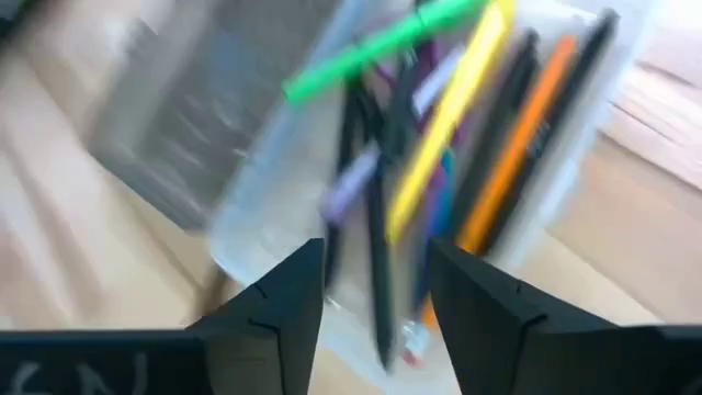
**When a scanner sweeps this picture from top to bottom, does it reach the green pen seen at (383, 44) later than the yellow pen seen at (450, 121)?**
no

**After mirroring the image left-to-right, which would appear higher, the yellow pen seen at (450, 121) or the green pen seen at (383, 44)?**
the green pen

